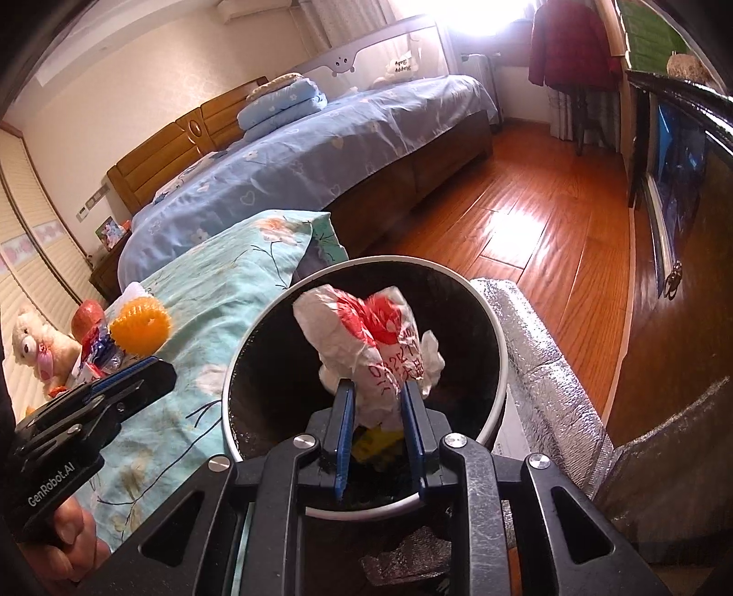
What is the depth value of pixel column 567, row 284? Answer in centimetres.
Close to 64.3 centimetres.
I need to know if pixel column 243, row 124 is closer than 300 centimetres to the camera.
Yes.
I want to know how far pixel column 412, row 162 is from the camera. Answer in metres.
Around 0.879 metres.
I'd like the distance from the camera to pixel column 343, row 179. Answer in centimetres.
I'd say 70.4 centimetres.
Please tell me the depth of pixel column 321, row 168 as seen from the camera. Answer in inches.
I'd say 25.3 inches.
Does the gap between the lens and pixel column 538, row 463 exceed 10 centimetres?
No.
